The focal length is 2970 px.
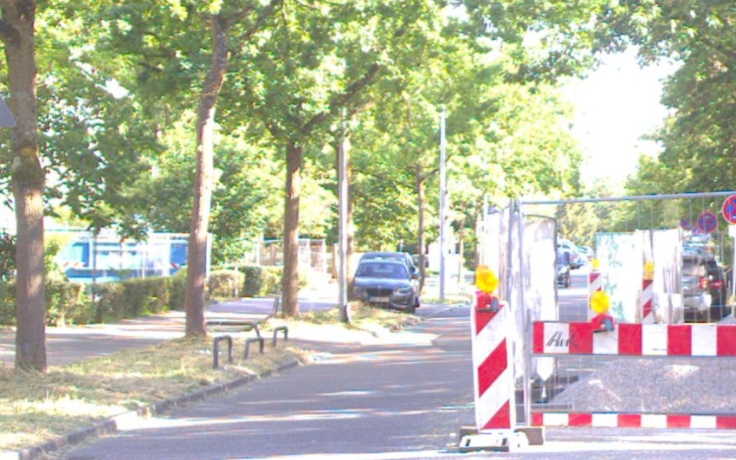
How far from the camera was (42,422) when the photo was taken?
2670 cm

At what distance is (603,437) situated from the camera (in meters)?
24.9

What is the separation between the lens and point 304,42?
50.9 m

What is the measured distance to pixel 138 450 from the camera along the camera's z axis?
25.9 meters

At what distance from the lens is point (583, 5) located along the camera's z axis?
58916 mm

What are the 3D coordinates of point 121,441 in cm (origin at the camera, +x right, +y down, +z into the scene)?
(-225, 192, 2730)

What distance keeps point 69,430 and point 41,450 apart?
76.8 inches

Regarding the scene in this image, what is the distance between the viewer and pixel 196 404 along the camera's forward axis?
3265cm

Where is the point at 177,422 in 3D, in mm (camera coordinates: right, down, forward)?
(-1908, 1925, 29964)

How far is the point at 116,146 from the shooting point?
65563 mm

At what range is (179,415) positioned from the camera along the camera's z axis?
31250 mm

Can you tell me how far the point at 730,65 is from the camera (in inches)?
2854

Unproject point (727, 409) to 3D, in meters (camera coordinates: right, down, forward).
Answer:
(3.49, 1.73, 28.67)
